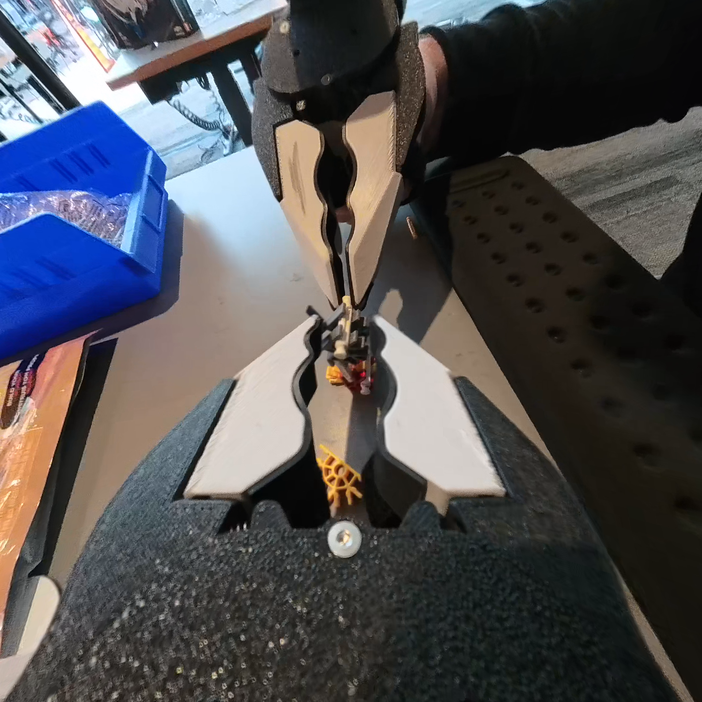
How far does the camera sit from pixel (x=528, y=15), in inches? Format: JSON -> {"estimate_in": 7.7}
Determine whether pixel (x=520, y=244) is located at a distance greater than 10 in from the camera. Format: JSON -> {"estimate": false}
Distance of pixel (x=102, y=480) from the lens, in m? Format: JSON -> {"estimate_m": 0.212}
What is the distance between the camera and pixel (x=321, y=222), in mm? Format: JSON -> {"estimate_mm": 145}
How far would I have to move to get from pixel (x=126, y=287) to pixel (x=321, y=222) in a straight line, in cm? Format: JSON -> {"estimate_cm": 23.6}
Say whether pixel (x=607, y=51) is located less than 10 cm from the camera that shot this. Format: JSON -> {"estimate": false}
